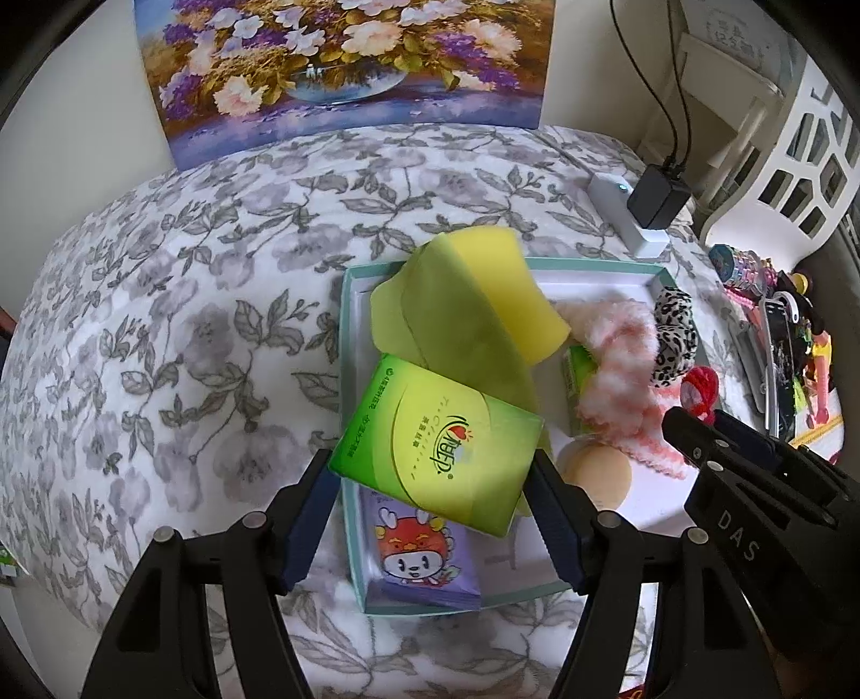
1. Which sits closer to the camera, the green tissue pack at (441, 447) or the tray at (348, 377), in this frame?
The green tissue pack.
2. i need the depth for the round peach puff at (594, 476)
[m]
0.187 m.
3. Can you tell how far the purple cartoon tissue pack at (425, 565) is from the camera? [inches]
6.0 in.
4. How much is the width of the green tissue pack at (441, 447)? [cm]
6.2 cm.
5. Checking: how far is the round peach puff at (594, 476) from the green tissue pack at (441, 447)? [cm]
13.9 cm.
